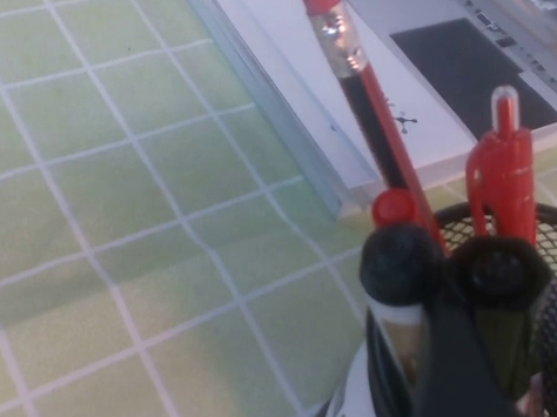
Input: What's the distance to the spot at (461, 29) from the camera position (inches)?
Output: 14.0 inches from the camera.
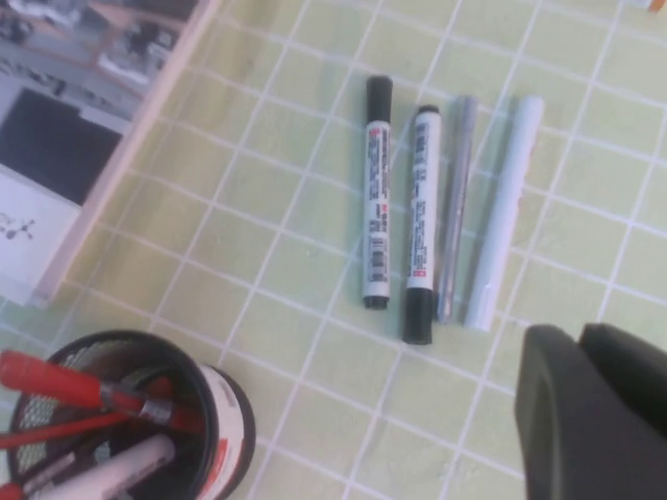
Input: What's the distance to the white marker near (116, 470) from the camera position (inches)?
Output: 11.2 inches from the camera.
